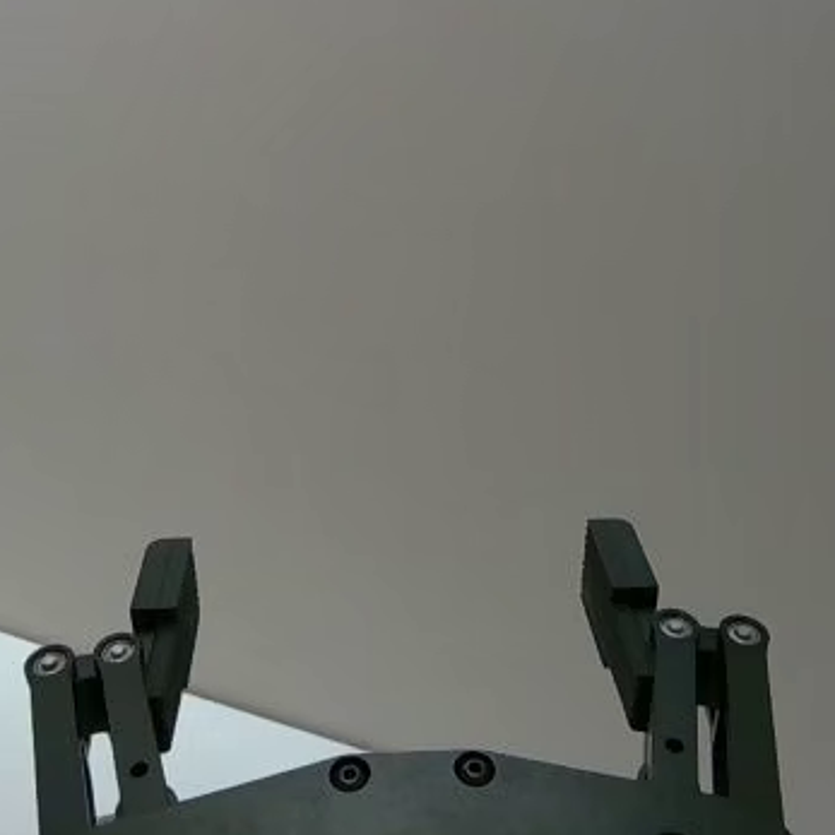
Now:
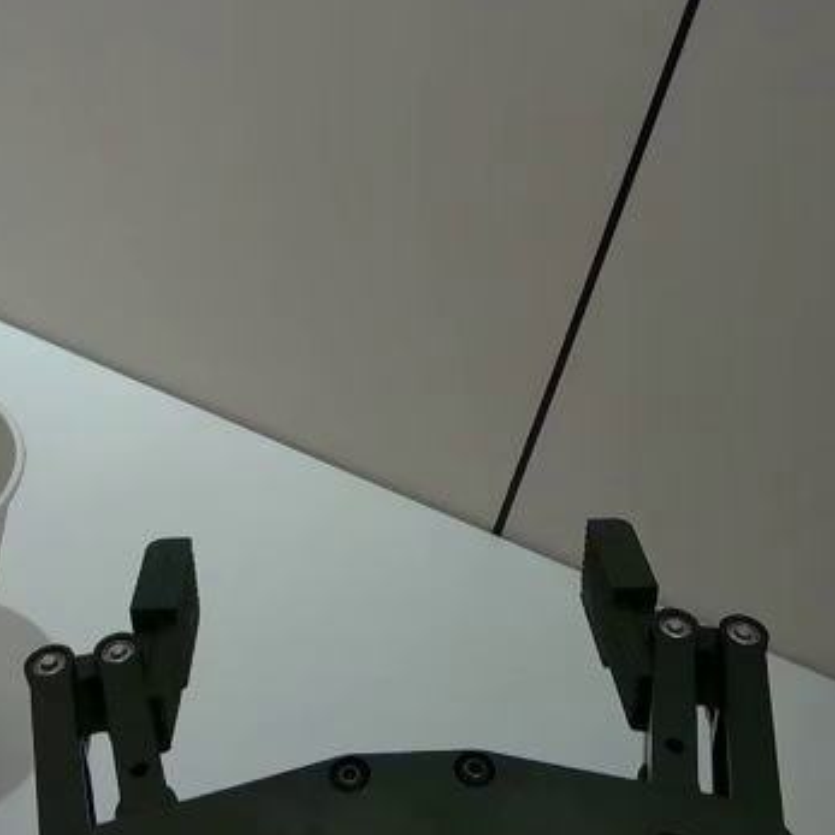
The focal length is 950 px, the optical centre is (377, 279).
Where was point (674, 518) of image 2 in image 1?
out of view
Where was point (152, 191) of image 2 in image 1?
[430, 579]
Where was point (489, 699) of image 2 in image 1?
out of view
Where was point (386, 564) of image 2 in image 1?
out of view
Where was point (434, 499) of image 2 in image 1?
out of view
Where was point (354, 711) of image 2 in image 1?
out of view
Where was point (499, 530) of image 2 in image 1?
out of view
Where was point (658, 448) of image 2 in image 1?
out of view
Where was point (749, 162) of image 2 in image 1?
out of view
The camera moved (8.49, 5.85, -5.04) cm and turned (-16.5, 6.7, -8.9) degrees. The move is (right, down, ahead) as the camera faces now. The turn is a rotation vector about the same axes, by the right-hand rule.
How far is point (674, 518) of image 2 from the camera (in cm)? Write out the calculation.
Same point in image 1: out of view, so can't triangulate
Depth by eye ≈ 50.3 cm
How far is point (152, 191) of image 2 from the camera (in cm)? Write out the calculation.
Same point in image 1: (430, 579)
Lens distortion: small
With the camera's turn undone = (430, 579) rotated by (16.5, -6.7, 8.9) degrees = (294, 293)
Shift in x = 294 - 152 = 142 px
Pixels from centre = 294 - 377 = -83 px
Depth = (focal length × move right - pixels from centre × move ahead) / shift = (950 × 8.49 - (-83) × (-5.04)) / 142 = (8065.5 - 418.32) / 142 = 7647.18 / 142 = 53.9 cm
